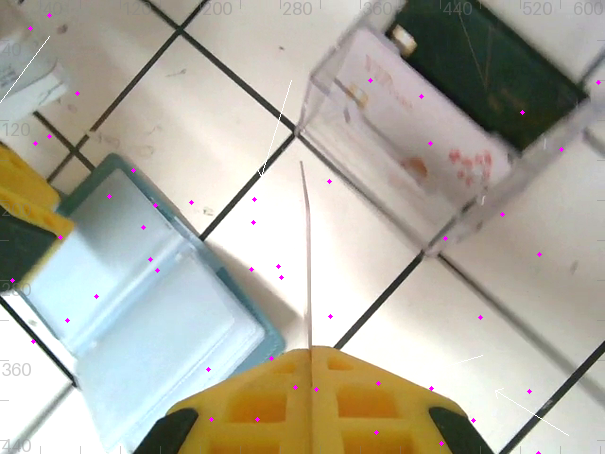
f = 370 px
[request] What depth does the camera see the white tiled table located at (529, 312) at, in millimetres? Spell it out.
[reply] One hundred ninety-eight millimetres
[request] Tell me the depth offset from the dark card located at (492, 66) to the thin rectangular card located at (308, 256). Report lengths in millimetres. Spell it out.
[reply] Fifty-five millimetres
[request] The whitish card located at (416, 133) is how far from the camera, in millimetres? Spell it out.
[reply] One hundred seventy-five millimetres
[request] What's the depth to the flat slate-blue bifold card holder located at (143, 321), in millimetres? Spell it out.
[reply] Two hundred fourteen millimetres
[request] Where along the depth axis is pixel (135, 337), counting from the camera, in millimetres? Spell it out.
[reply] Two hundred fourteen millimetres
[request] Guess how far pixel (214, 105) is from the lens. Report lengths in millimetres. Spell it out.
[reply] Two hundred twenty-five millimetres
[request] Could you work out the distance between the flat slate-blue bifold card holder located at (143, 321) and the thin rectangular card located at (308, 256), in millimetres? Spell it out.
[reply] One hundred two millimetres
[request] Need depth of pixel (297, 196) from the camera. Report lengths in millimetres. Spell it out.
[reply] Two hundred fifteen millimetres
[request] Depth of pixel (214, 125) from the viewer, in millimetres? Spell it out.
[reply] Two hundred twenty-four millimetres
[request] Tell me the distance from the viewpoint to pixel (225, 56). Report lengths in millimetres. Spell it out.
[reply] Two hundred twenty-six millimetres
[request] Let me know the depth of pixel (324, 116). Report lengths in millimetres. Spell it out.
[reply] Two hundred thirteen millimetres
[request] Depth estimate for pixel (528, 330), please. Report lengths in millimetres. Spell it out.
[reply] One hundred ninety-seven millimetres
